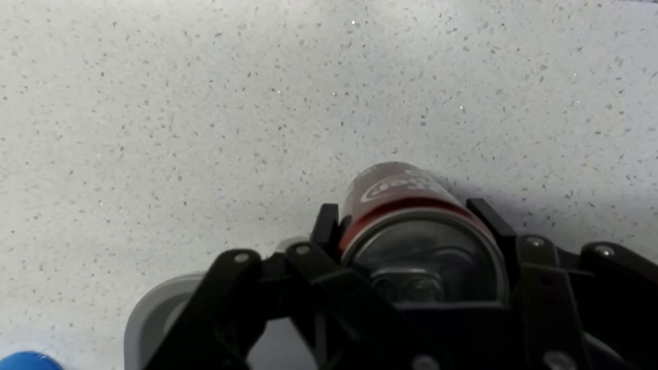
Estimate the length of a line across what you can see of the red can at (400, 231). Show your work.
Physical size: about 4.8 cm
Edges: (344, 231), (489, 231)
Size in pixels = 489 - 344 = 145 px
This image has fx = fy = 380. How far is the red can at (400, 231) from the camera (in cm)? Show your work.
Depth = focal length * physical size / size in pixels = 380 * 4.8 / 145 = 12.6 cm
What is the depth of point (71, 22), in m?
0.223
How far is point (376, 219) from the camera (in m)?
0.125
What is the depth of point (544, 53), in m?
0.213
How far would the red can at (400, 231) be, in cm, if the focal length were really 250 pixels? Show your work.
Depth = focal length * physical size / size in pixels = 250 * 4.8 / 145 = 8.3 cm
